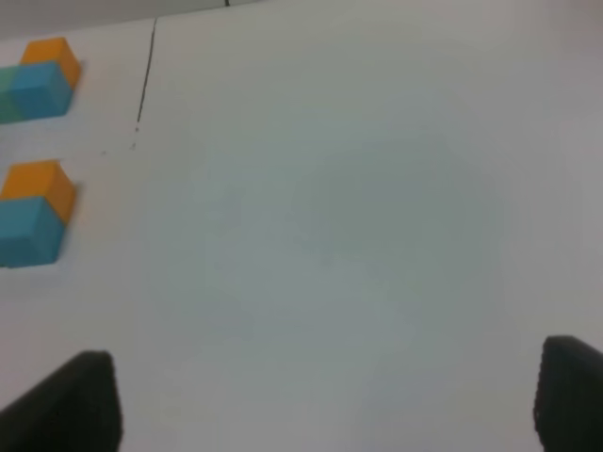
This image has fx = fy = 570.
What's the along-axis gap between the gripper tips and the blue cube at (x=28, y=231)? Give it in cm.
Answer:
Around 27.3 cm to go.
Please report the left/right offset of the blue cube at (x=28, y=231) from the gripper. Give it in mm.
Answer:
194 mm left, more or less.
